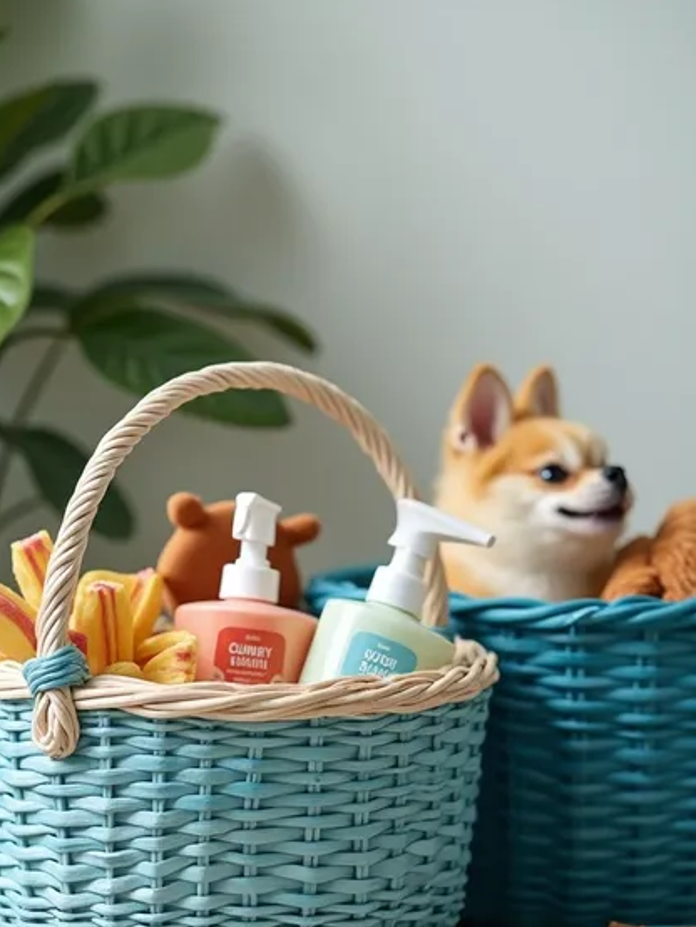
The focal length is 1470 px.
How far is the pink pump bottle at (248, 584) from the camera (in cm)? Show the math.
Edges: (245, 492), (245, 685)
True size ≈ 12.9 cm
Apparent size = 685 − 492 = 193 px
Distance from the camera = focal length × true size ÷ apparent size = 1470 × 12.9 ÷ 193 = 98.3 cm
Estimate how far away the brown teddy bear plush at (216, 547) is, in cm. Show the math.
Edges: (170, 535), (319, 535)
True size ≈ 11.4 cm
Apparent size = 319 − 170 = 149 px
Distance from the camera = focal length × true size ÷ apparent size = 1470 × 11.4 ÷ 149 = 112.5 cm
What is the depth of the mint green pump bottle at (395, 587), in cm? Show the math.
Edges: (416, 500), (354, 677)
True size ≈ 12.5 cm
Apparent size = √((416 − 354)² + (677 − 500)²) = 188 px
Distance from the camera = focal length × true size ÷ apparent size = 1470 × 12.5 ÷ 188 = 97.7 cm
